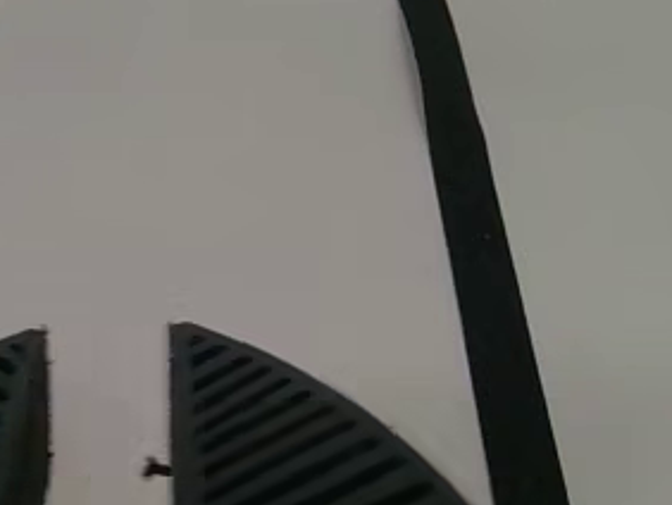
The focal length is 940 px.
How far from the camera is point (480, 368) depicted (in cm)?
34.4

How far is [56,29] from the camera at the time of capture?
45.5 centimetres

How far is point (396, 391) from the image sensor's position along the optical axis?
333 mm

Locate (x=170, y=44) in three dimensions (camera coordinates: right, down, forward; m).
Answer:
(-0.080, -0.100, 0.456)

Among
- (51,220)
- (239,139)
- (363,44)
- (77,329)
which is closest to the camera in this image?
(77,329)

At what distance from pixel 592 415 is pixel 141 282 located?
168 mm

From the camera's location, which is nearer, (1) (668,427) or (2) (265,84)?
(1) (668,427)

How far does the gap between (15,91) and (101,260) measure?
113 mm

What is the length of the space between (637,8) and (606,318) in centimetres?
21.4

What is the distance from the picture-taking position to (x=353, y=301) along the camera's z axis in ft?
1.177

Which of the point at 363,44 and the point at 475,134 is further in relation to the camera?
the point at 363,44

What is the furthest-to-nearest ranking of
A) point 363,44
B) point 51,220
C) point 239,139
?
point 363,44, point 239,139, point 51,220

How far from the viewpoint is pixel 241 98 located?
0.434 m

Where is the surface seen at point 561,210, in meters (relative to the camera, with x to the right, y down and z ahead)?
(0.089, -0.016, 0.406)

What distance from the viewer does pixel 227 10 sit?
47.9cm

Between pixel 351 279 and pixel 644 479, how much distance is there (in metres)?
0.123

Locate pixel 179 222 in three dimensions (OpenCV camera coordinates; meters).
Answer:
(-0.063, -0.012, 0.375)

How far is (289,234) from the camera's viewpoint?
1.241ft

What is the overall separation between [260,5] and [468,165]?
144mm

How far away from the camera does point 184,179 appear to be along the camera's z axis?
393 mm

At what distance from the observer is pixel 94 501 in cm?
28.6

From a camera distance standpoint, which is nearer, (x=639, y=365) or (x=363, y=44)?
(x=639, y=365)

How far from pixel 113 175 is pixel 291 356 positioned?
0.117 m
